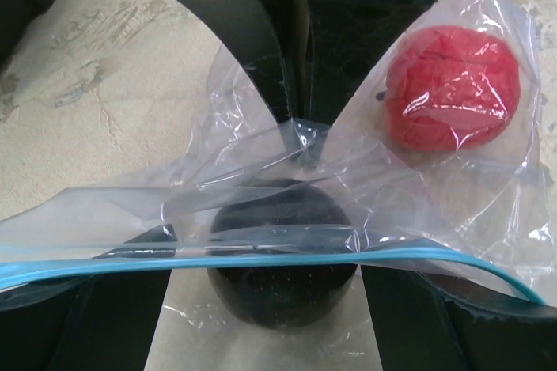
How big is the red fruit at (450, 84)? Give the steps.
True size ~ 6.3 cm
Endpoints: (448, 26), (454, 149)
Size in the image = sqrt((454 - 448)**2 + (149 - 26)**2) = 123 px
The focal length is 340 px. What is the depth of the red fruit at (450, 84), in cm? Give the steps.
Depth = focal length * true size / size in the image = 340 * 6.3 / 123 = 17.4 cm
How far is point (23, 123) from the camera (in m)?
0.239
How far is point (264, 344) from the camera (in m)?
0.166
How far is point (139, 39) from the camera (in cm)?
26.8
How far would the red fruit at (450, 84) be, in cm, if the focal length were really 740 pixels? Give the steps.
Depth = focal length * true size / size in the image = 740 * 6.3 / 123 = 37.9 cm
